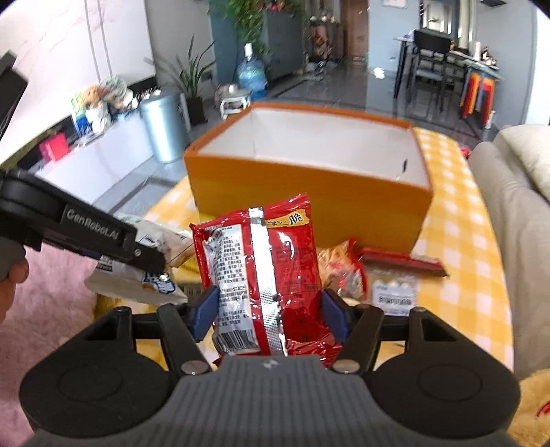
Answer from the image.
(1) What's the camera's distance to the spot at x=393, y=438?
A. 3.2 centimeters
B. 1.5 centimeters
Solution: A
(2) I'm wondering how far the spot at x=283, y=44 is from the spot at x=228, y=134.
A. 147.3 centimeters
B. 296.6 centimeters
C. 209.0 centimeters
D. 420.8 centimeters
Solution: B
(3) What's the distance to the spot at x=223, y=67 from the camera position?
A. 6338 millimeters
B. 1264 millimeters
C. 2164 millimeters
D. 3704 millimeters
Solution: C
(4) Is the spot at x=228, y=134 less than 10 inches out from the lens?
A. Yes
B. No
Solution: B
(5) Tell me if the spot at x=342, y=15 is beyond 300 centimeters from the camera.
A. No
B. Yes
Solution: B
